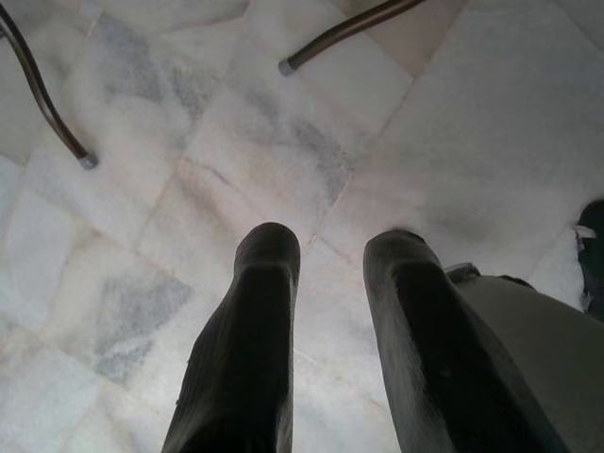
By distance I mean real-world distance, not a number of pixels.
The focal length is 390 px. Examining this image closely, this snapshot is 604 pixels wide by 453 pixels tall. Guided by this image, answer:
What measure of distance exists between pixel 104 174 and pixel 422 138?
555 mm

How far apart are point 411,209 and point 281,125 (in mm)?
251

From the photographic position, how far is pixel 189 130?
0.662 m

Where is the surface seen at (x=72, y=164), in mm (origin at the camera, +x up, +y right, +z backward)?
(111, -426, -703)

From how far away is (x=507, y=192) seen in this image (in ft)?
1.929

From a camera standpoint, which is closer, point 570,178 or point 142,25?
point 570,178

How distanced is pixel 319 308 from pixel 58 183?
532mm

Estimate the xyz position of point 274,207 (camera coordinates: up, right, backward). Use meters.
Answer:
(0.030, -0.050, -0.646)

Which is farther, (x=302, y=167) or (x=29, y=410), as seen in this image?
(x=29, y=410)

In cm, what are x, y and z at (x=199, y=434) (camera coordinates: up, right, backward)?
(-4.6, -2.3, -8.5)

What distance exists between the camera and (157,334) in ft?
2.285

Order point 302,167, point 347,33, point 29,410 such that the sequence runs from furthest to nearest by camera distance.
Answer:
point 29,410
point 302,167
point 347,33

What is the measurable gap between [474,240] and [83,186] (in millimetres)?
684

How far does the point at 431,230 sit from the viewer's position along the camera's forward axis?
23.95 inches

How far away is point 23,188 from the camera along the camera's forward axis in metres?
0.724

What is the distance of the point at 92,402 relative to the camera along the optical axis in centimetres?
72.8

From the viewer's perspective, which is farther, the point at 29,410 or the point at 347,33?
the point at 29,410

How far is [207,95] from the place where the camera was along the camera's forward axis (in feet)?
2.145

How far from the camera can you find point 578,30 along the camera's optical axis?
56.3 cm

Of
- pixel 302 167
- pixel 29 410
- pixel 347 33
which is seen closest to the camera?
pixel 347 33

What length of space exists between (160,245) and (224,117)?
0.824 feet

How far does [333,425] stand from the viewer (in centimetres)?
65.5

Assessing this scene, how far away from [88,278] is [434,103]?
680mm
